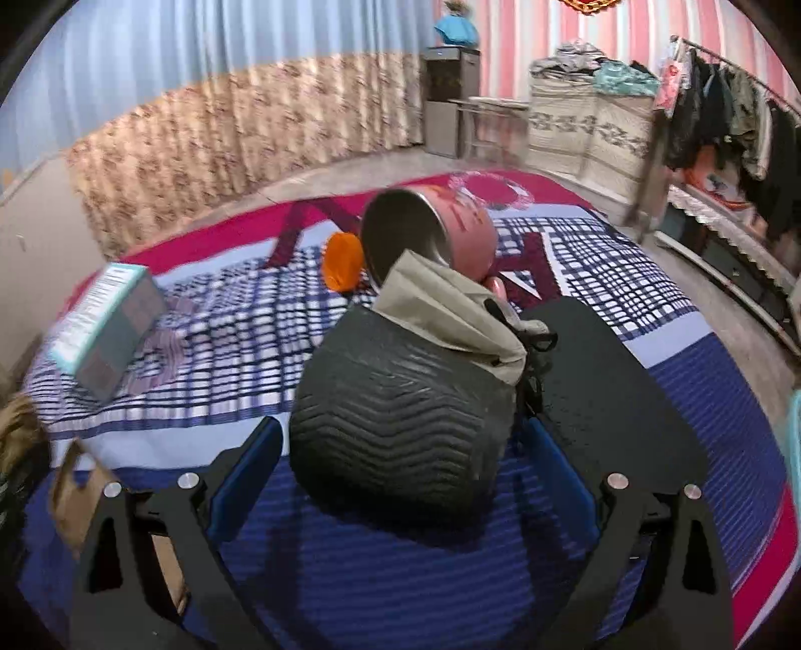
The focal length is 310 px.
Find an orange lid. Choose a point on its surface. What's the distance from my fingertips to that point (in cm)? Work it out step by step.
Where the fingertips would meet: pixel (404, 413), depth: about 12.9 cm
Orange lid: pixel (343, 267), depth: about 20.6 cm
Ahead = object depth - fingertip depth = 20.6 - 12.9 = 7.7 cm
Right of the fingertips: about -4.1 cm
Down from the fingertips: about -7.8 cm
Total distance = sqrt(ahead^2 + right^2 + down^2) = sqrt(7.7^2 + (-4.1)^2 + (-7.8)^2) = 11.7 cm
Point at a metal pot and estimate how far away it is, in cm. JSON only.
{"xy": [430, 234], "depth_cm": 15.8}
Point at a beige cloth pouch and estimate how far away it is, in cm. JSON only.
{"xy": [445, 310], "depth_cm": 14.4}
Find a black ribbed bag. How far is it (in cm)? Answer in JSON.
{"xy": [400, 425], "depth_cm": 8.9}
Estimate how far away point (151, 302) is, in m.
0.188
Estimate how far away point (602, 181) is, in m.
1.380
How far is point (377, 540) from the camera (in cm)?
10.8
